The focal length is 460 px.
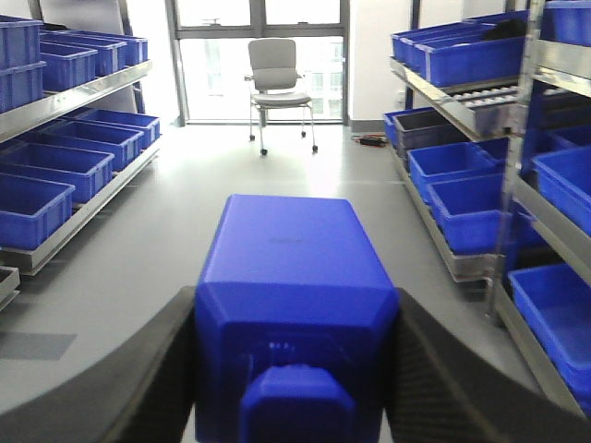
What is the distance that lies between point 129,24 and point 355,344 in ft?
12.106

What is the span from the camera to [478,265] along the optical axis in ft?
5.637

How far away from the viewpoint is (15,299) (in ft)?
6.377

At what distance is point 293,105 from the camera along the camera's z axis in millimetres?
3841

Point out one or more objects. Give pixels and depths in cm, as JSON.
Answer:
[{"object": "chair", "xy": [277, 69], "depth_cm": 407.4}, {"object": "shelf", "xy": [469, 101], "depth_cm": 170.8}, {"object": "blue block", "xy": [295, 250], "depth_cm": 11.6}]

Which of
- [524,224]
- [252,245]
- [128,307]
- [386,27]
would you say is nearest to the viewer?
[252,245]

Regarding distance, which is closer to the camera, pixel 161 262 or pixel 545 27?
pixel 545 27

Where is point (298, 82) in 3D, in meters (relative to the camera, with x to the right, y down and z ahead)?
(0.048, -1.146, 4.229)

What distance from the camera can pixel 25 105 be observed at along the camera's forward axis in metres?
1.809

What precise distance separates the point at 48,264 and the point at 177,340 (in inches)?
96.00

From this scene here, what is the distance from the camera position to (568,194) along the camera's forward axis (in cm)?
113.4

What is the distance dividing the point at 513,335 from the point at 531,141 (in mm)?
620

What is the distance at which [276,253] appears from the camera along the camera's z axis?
0.114 metres

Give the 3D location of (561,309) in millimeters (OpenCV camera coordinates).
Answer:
(817, 317, 1398)

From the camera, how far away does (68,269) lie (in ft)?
7.078

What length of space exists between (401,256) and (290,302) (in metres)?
2.130

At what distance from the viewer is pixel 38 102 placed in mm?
1907

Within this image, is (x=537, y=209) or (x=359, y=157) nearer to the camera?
(x=537, y=209)
